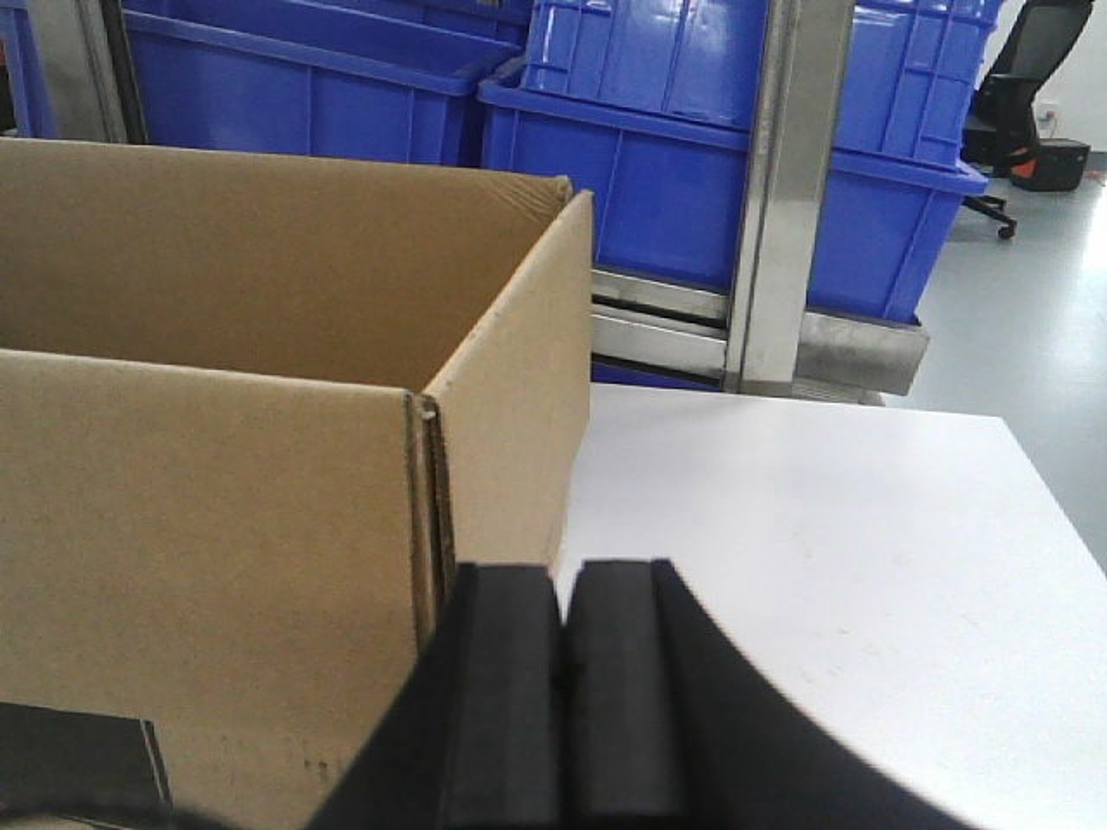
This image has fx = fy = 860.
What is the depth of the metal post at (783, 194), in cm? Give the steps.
True size ≈ 6.5 cm
Opposite edges: (745, 189), (822, 200)
Size in pixels = √((822 − 745)² + (200 − 189)²) = 78 px
Distance from the camera = focal length × true size / size in pixels = 860 × 6.5 / 78 = 71.7 cm
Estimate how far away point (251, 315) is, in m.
0.529
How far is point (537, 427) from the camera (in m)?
0.380
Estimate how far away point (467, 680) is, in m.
0.085
